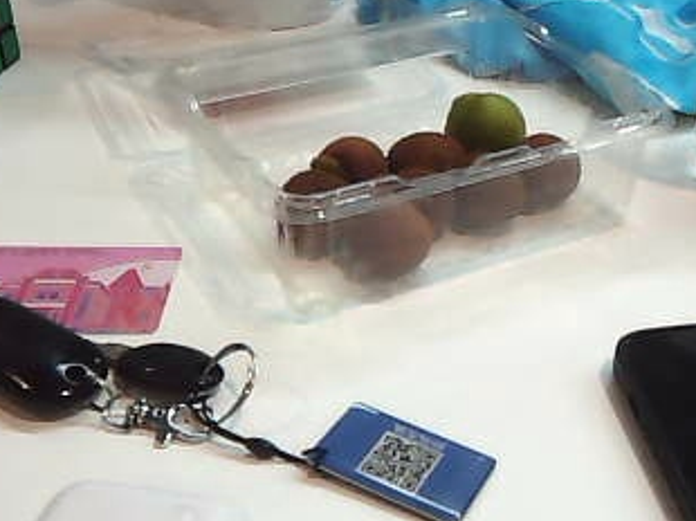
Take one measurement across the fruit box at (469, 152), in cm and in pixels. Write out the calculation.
Real size ≈ 21.2 cm
Opposite edges: (142, 190), (655, 131)
Size in the image = √((655 - 142)² + (190 - 131)²) = 516 px
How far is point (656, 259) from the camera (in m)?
0.40
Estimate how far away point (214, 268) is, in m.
0.38
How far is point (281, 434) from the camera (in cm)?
31.1
